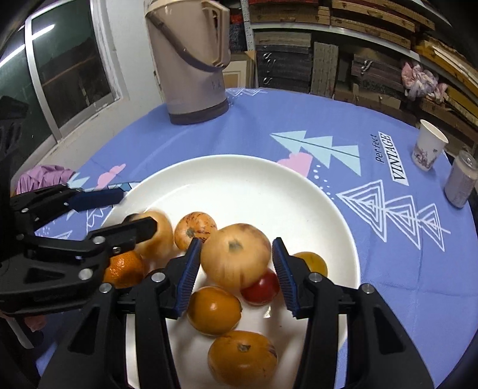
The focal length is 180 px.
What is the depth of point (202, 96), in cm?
35.1
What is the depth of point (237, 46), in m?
1.01
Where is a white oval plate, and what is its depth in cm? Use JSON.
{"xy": [257, 192], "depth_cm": 20.2}
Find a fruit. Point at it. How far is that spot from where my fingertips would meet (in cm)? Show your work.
Where the fingertips would meet: at (237, 247), depth ≈ 12.9 cm
Fruit: at (236, 253), depth ≈ 10.6 cm
Ahead = object depth - fingertip depth = 10.6 - 12.9 = -2.3 cm
Right of the fingertips ≈ -0.1 cm
Down from the fingertips ≈ -0.3 cm
Distance = √(ahead² + right² + down²) = √((-2.3)² + (-0.1)² + (-0.3)²) = 2.3 cm
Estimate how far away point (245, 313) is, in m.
0.13
